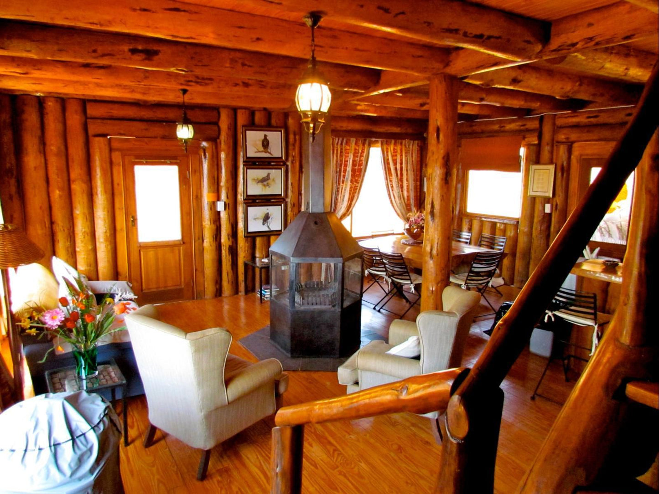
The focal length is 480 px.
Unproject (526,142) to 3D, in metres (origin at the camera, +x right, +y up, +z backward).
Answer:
(2.99, 1.58, -7.25)

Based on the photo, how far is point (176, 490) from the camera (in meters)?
2.87

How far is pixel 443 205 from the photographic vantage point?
4.10m

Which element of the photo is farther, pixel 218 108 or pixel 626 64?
pixel 218 108

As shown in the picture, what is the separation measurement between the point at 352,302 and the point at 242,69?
7.96ft

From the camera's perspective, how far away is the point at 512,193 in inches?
304

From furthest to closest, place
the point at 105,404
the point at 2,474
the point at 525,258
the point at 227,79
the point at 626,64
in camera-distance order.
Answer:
the point at 525,258, the point at 227,79, the point at 626,64, the point at 105,404, the point at 2,474

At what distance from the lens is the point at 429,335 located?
3188 millimetres

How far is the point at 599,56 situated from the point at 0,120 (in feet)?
19.1

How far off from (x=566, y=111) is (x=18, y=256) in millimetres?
6522

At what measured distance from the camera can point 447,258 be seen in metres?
4.23

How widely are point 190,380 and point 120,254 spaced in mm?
3881

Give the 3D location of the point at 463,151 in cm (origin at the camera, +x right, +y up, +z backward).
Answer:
(232, 166, -829)

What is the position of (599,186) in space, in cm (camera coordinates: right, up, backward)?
(43, 10, -76)

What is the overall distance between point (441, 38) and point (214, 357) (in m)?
2.30

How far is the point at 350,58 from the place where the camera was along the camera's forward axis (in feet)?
11.7

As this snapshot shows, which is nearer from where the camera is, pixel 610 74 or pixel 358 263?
pixel 610 74

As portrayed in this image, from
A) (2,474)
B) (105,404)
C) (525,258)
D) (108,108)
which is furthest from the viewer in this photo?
(525,258)

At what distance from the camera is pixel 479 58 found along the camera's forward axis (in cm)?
354

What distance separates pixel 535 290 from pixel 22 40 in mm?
3834

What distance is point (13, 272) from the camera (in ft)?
15.3

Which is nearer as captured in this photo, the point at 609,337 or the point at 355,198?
the point at 609,337

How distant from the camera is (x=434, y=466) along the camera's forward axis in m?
3.10
